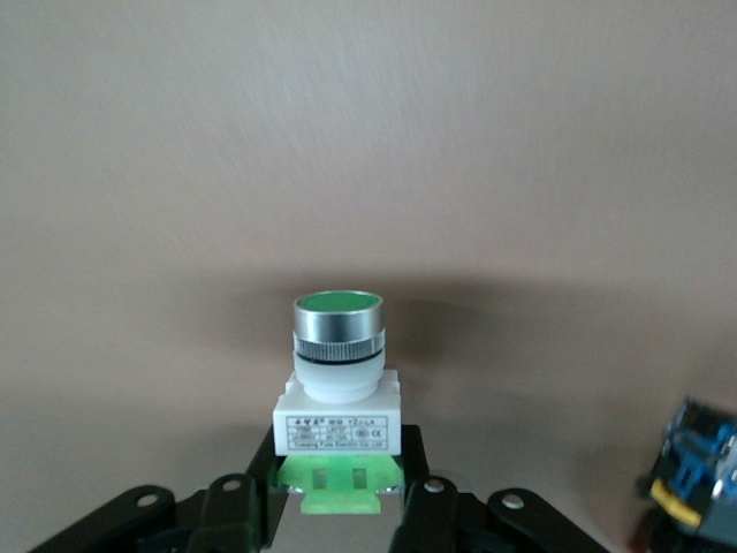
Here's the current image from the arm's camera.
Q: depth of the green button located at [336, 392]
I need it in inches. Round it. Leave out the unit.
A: 5
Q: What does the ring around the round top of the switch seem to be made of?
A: Silvery metal
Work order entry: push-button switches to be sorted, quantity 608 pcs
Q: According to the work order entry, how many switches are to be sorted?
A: 608 pcs
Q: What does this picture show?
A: A push-button switch with a white body and a green base is held between two black gripper fingers above a plain greyish-beige surface, with a blue, black and yellow object partly visible at the lower right.
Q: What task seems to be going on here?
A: Gripping or picking up a switch
